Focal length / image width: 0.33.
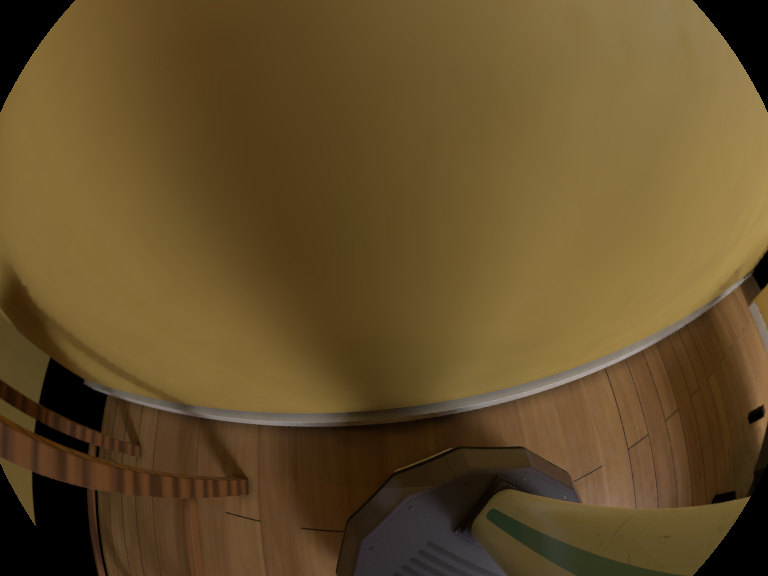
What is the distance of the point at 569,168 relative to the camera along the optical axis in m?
0.114

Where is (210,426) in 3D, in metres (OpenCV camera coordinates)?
(-0.587, 0.469, 0.631)

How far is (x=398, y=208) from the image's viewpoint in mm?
136

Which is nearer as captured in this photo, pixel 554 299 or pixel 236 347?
pixel 554 299

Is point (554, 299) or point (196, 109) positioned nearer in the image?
point (196, 109)

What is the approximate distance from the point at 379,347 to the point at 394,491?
0.319 m

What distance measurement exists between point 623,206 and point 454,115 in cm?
16.7

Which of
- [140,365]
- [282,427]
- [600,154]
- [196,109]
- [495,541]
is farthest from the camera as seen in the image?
[282,427]

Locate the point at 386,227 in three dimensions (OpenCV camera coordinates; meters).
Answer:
(0.001, -0.035, 0.146)

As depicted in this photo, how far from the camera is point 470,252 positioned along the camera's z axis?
0.168 meters

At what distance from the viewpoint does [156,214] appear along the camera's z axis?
0.111m

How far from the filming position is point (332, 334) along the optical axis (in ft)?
0.799

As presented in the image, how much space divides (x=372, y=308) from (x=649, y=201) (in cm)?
27.4

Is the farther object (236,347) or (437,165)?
(236,347)

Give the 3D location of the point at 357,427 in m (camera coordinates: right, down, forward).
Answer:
(-0.074, 0.390, 0.636)

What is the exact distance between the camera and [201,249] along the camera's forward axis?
0.460 feet

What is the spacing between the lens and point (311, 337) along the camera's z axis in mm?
246

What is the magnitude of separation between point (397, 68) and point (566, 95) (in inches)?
3.43

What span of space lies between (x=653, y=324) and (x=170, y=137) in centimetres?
100.6

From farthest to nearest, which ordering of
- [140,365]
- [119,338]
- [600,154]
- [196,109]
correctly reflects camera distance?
[140,365] → [119,338] → [600,154] → [196,109]

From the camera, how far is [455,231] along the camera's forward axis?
15.2 cm

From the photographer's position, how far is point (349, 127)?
9.7cm

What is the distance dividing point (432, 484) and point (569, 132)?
19.42 inches
